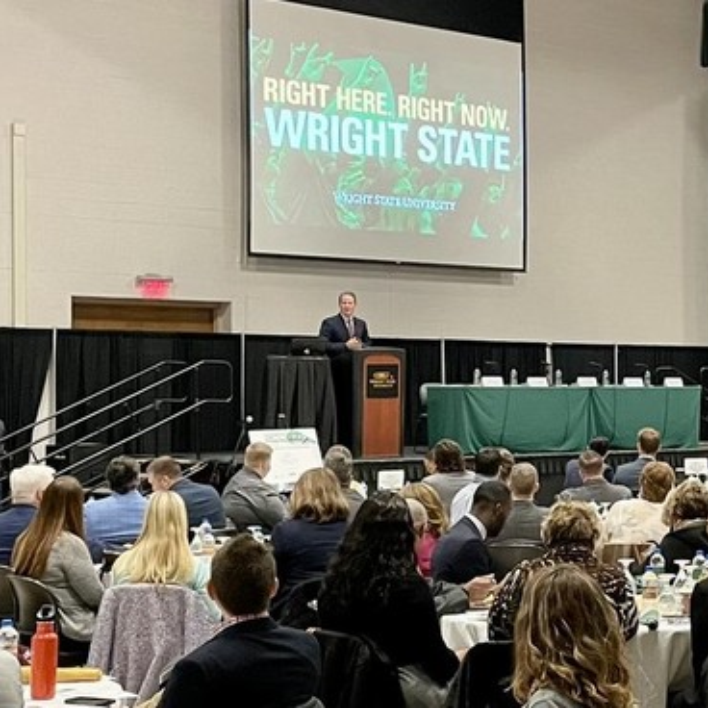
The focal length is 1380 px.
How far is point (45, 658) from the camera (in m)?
4.25
